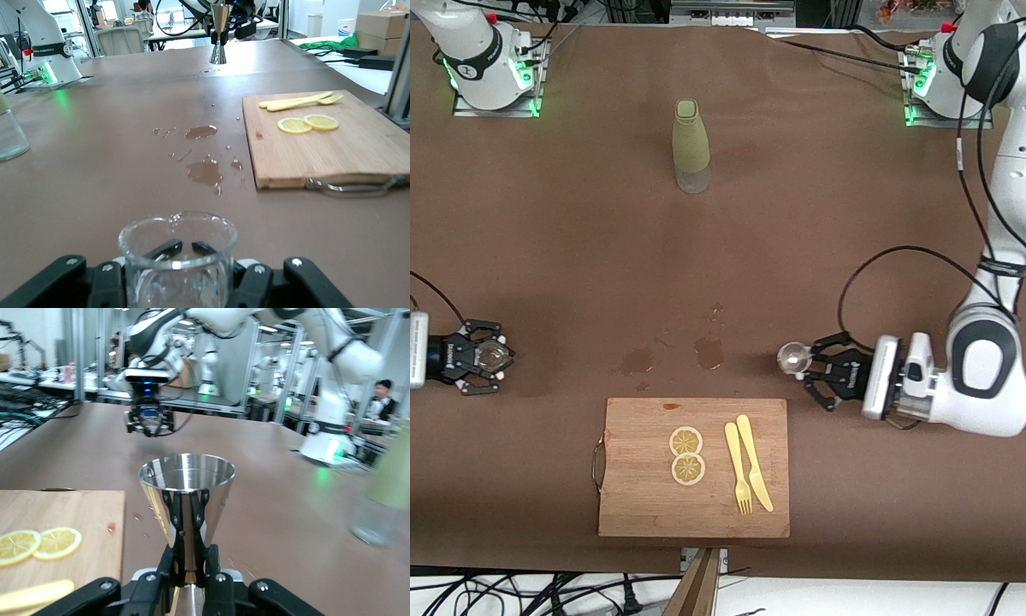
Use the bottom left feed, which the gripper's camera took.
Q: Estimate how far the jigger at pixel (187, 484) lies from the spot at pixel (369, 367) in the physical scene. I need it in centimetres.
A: 85 cm
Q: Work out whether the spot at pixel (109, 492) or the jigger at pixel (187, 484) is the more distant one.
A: the spot at pixel (109, 492)
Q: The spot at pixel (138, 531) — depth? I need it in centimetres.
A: 40 cm
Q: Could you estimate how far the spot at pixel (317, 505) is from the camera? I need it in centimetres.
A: 59 cm
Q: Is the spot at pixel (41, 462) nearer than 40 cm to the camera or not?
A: nope
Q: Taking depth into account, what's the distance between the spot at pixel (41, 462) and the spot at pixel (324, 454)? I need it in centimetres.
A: 88 cm
